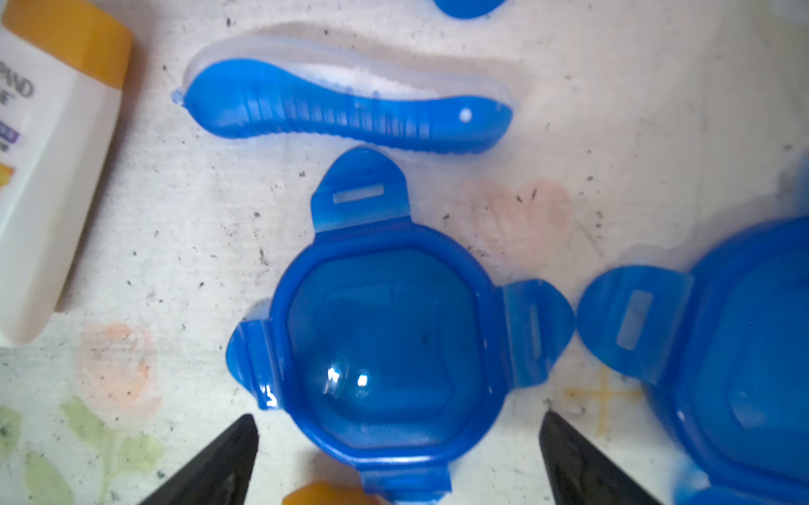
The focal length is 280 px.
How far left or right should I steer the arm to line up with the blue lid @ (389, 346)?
left by 0.004 m
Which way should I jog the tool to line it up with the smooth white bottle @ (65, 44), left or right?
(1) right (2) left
2
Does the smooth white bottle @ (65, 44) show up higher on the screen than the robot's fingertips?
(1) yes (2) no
1
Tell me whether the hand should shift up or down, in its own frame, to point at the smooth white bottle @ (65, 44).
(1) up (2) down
1
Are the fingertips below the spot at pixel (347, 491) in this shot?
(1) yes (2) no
2
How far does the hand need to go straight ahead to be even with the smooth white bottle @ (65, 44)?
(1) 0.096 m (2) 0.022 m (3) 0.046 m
3
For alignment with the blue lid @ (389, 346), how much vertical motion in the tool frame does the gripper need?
up by 0.016 m
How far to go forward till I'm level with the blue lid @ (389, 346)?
0.018 m
